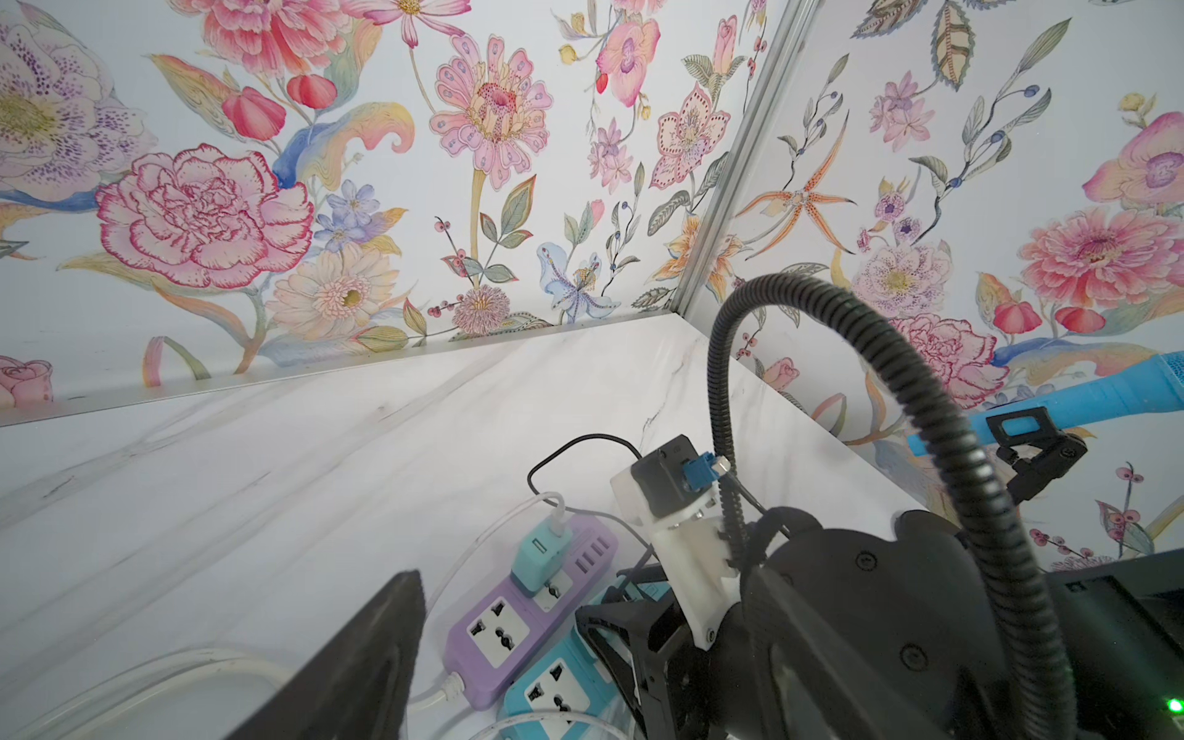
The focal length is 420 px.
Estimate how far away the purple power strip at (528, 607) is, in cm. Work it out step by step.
Real size ≈ 5.2 cm
Edges: (500, 582), (554, 630)
Size in the image = √((554 - 500)² + (630 - 582)²) = 72 px
Distance = focal length × real size / size in the image = 420 × 5.2 / 72 = 30.3 cm
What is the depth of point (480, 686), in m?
0.268
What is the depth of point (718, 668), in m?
0.203
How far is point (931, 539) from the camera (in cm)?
13.3
